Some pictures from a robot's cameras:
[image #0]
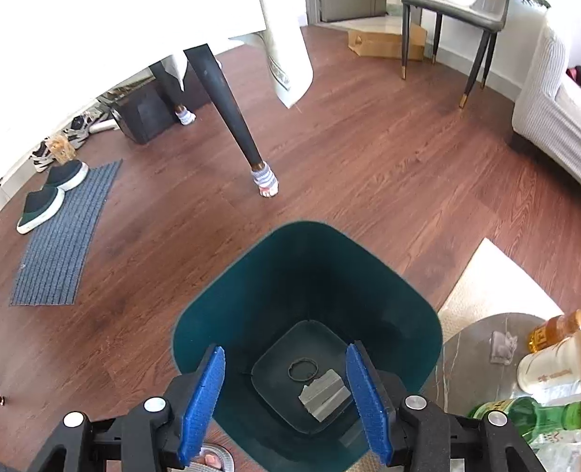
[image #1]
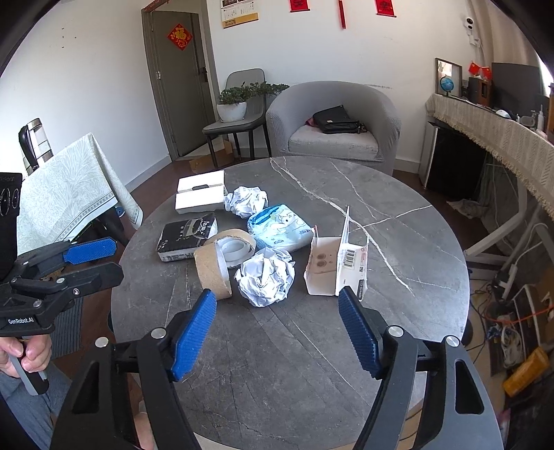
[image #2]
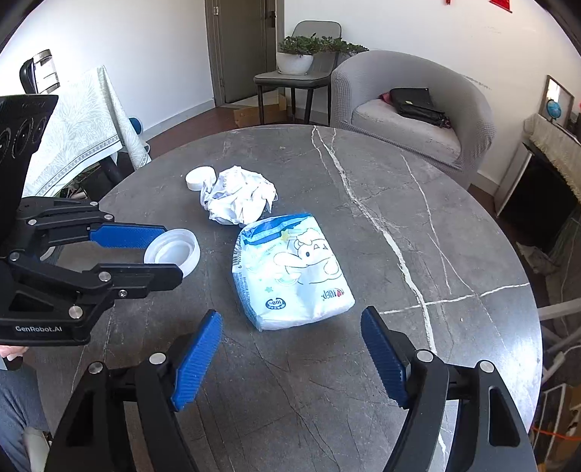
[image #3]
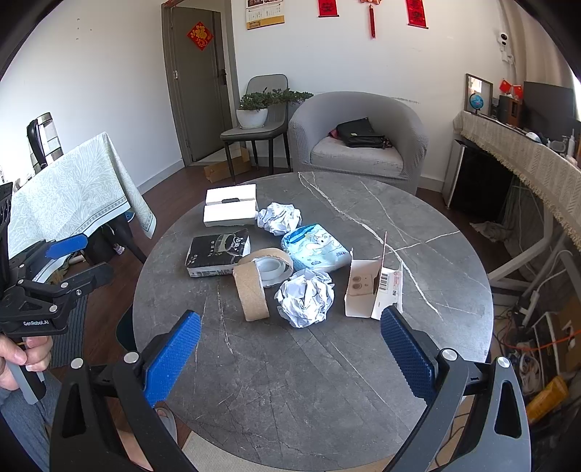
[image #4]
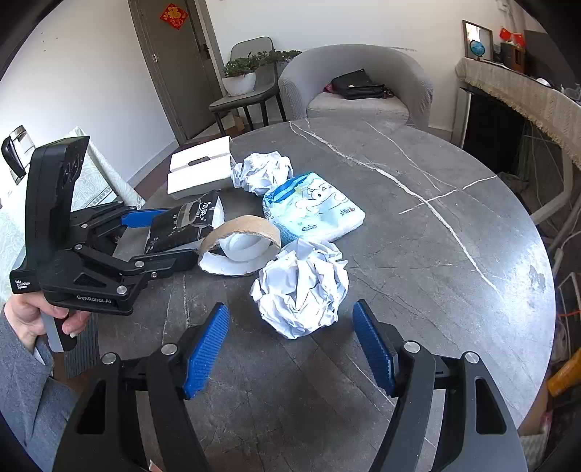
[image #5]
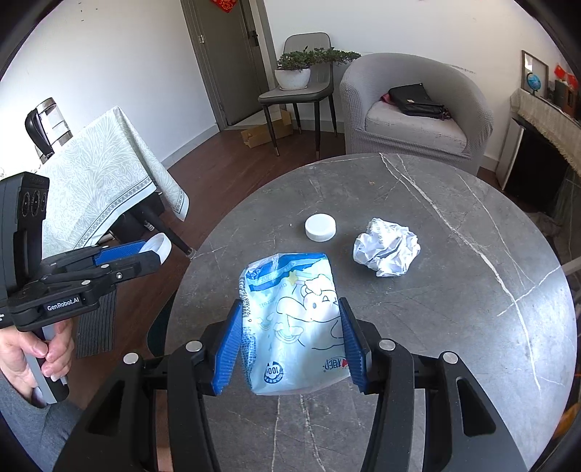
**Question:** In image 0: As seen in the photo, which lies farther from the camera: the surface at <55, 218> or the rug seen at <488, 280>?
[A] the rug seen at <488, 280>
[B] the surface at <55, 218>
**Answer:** [B] the surface at <55, 218>

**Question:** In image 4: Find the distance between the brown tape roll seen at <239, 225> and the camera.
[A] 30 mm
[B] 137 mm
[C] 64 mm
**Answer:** [B] 137 mm

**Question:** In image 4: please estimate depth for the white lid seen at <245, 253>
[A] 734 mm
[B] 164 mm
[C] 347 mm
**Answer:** [B] 164 mm

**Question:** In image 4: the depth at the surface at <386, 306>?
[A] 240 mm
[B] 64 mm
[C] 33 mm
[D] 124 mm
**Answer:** [D] 124 mm

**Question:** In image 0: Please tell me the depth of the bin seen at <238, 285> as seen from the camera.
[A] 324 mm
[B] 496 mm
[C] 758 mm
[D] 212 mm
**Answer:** [A] 324 mm

